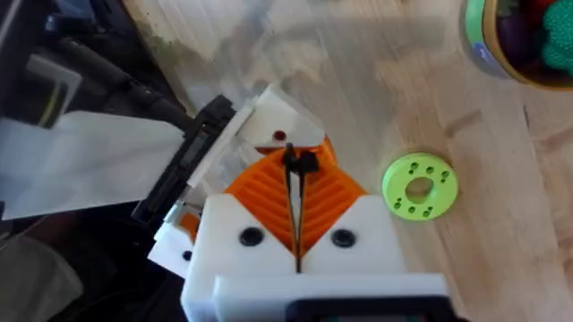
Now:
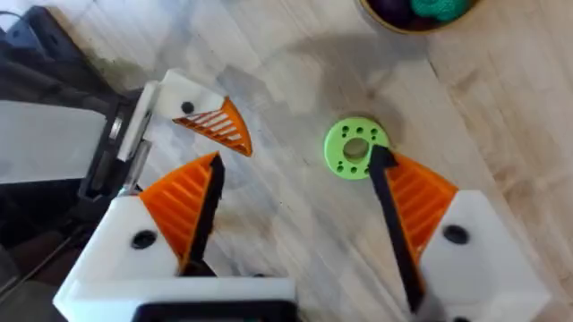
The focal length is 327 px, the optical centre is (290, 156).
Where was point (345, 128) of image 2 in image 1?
[414, 164]
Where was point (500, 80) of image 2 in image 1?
out of view
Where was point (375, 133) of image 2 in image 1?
[445, 176]
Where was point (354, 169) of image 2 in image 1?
[412, 209]
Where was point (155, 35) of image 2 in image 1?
[223, 22]
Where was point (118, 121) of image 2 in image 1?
[198, 141]
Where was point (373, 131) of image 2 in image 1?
[444, 173]
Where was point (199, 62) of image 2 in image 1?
[266, 61]
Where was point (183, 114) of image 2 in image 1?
[273, 144]
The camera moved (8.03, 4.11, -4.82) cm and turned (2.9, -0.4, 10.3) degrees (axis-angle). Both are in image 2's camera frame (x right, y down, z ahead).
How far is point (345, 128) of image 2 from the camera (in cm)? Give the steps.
Same point in image 1: (414, 164)
Lens distortion: small
With the camera's turn undone = (414, 164) rotated by (-2.9, 0.4, -10.3) degrees = (418, 158)
Shift in x = 418 - 345 = 73 px
Pixels from centre = 418 - 290 = 128 px
Depth = (focal length · move right - pixels from centre · move ahead) / shift = (327 · 8.03 - 128 · (-4.82)) / 73 = (2625.81 - (-616.96)) / 73 = 3242.77 / 73 = 44.4 cm
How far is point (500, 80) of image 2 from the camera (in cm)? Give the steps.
Same point in image 1: out of view, so can't triangulate
Depth by eye ≈ 43.4 cm
